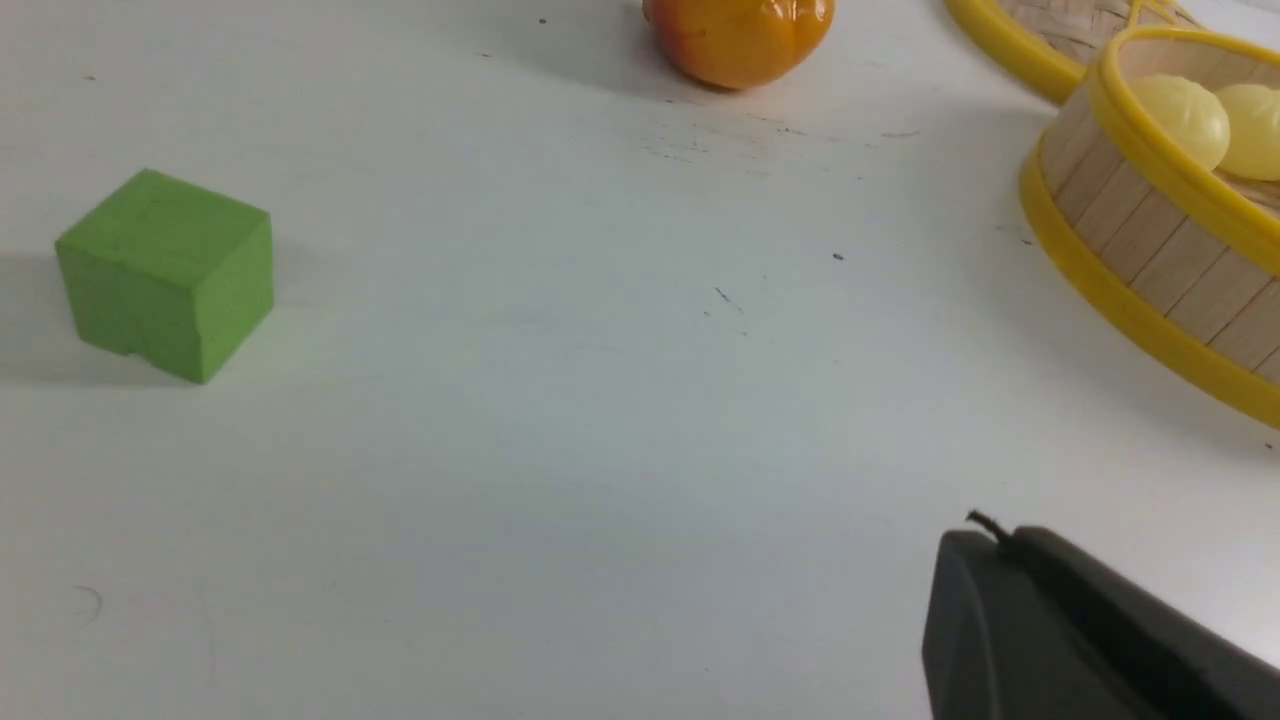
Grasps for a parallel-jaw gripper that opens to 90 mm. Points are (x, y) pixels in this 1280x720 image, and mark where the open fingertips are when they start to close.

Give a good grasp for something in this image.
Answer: [[28, 312], [313, 296]]

